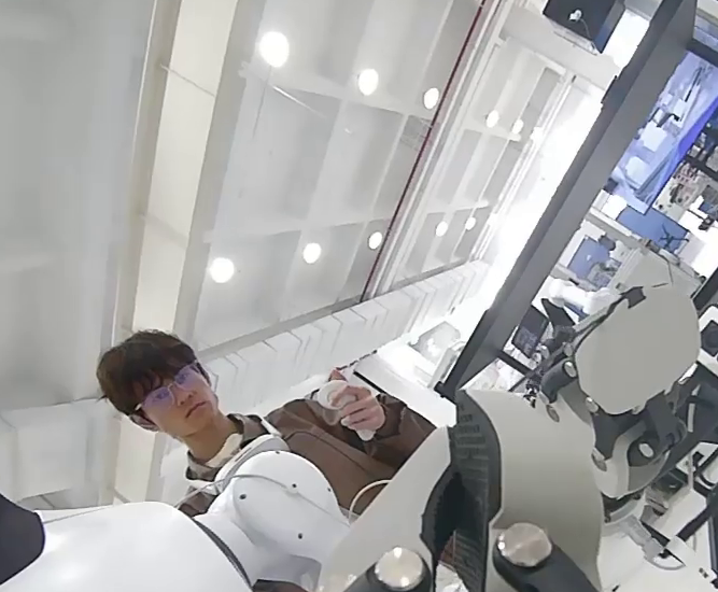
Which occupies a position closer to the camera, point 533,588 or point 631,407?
point 533,588

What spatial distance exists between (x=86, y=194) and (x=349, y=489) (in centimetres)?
281.7

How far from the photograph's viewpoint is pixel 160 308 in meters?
3.65

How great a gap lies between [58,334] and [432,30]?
3468 millimetres

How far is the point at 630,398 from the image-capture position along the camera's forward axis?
8.43 inches

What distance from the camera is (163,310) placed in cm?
364.8

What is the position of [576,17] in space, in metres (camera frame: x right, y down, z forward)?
(1.342, -1.757, 3.287)

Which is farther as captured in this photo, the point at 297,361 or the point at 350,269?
the point at 350,269

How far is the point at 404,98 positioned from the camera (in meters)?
4.65

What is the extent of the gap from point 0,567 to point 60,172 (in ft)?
9.93

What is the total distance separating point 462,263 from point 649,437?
5.49 metres

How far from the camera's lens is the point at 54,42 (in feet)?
8.92

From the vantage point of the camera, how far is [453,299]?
5.46 metres

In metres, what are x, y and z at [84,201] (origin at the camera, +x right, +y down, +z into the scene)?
(-1.435, -0.482, 3.205)

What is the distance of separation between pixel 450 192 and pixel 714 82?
10.162 feet

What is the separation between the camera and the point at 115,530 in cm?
44.1

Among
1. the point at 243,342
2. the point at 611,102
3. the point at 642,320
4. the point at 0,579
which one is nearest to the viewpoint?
the point at 642,320

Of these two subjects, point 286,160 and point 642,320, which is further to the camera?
point 286,160

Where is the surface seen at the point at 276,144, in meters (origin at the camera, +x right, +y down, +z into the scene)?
(-0.536, -1.002, 3.902)

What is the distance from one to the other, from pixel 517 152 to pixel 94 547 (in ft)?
17.49

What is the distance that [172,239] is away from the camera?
348.3 centimetres

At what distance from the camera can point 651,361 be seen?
21.0 cm

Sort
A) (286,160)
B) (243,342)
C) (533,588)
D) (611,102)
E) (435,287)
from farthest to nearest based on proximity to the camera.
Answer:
(435,287), (243,342), (286,160), (611,102), (533,588)
